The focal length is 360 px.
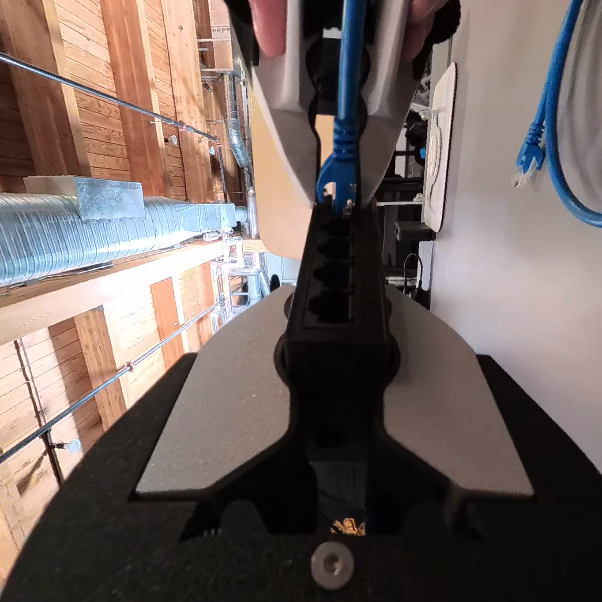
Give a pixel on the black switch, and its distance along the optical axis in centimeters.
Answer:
[335,261], 10.3 centimeters

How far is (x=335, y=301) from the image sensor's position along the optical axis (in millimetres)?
93

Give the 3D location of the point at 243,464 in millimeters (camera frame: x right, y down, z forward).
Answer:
(-10, 31, 66)

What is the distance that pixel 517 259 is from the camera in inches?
10.11

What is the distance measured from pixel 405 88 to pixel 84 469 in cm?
15.8

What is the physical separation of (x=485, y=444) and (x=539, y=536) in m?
0.017

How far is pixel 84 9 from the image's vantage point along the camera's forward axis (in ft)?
12.339

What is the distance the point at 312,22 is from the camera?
0.482ft

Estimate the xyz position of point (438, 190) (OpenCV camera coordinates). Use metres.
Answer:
(0.221, -0.173, 0.546)

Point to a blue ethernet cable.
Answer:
(351, 32)

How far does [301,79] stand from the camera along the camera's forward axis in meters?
0.138

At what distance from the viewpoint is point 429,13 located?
136mm

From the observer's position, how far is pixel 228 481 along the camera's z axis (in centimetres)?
6.4

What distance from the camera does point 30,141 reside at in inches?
124.31

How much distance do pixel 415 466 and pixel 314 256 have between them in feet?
0.210
